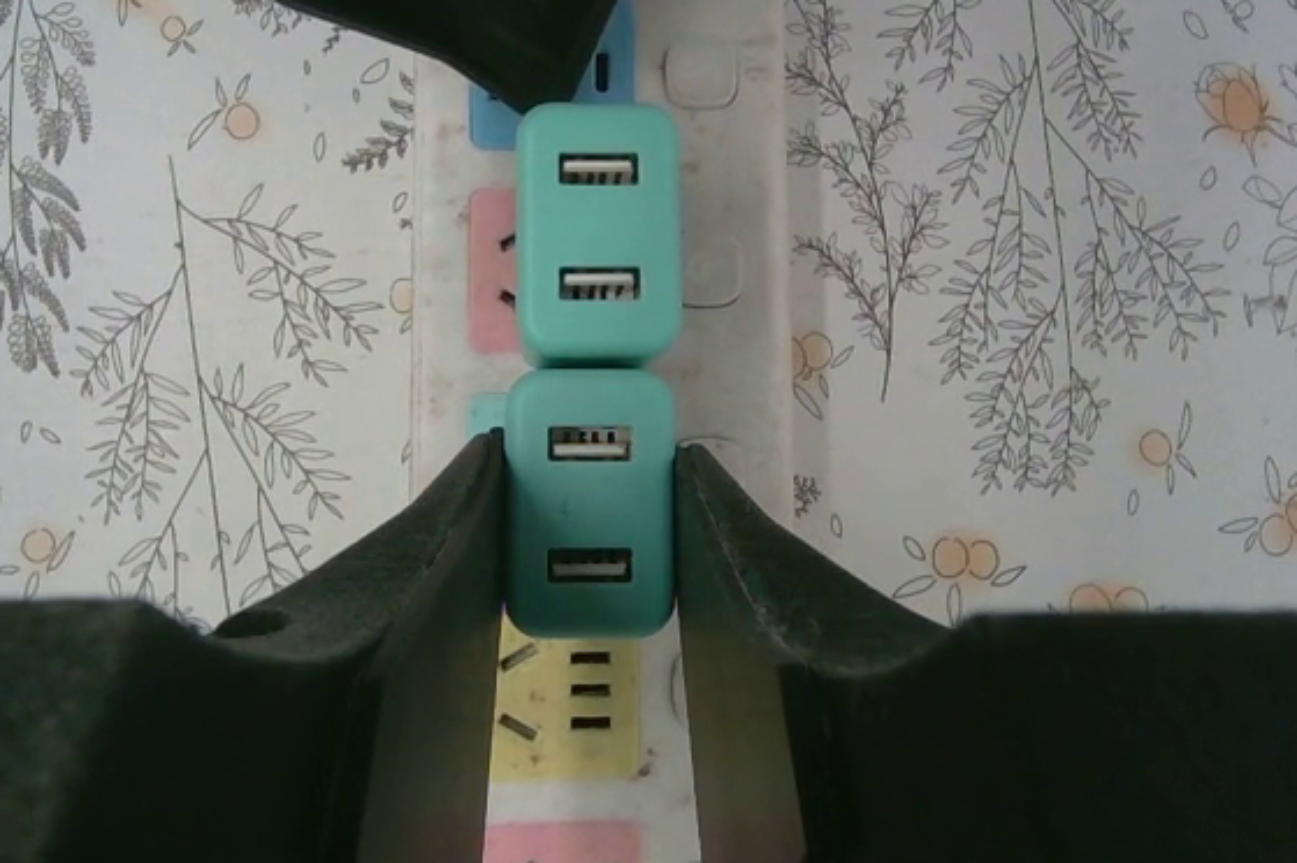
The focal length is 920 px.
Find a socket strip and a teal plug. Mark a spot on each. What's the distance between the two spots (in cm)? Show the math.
Socket strip: pixel (708, 22), depth ≈ 19.2 cm
Teal plug: pixel (590, 434), depth ≈ 13.6 cm
Offset in the image plane ≈ 8.5 cm
Depth offset = 19.2 − 13.6 = 5.6 cm
Total distance = √(offset in the image plane² + depth offset²) = √(8.5² + 5.6²) = 10.2 cm
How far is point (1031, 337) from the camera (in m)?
0.222
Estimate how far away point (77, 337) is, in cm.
20.8
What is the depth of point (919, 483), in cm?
21.8
